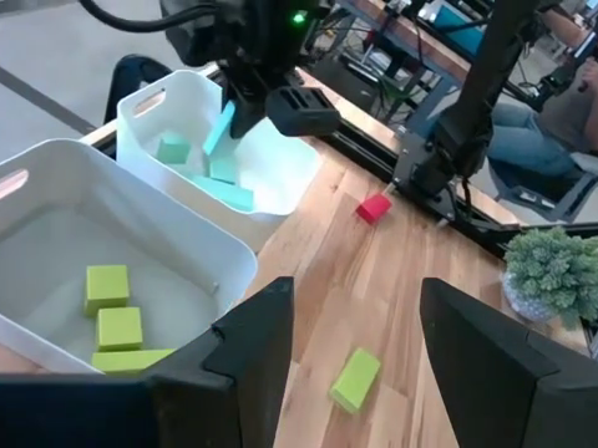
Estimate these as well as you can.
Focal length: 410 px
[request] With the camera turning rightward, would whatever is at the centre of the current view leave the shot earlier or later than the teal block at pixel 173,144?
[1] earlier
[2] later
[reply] [2] later
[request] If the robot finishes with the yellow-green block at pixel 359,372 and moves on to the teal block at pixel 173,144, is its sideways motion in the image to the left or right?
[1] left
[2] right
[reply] [1] left
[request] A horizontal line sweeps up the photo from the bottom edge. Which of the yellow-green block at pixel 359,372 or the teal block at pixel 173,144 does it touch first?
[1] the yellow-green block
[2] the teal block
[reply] [1] the yellow-green block
